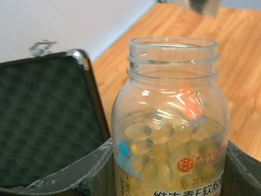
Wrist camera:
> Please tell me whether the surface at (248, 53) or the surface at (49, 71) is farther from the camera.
The surface at (248, 53) is more distant.
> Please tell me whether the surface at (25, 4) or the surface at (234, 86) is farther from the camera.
The surface at (25, 4) is more distant.
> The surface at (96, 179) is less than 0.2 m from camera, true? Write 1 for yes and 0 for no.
1
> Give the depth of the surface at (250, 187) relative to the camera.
Somewhere near 0.071 m.
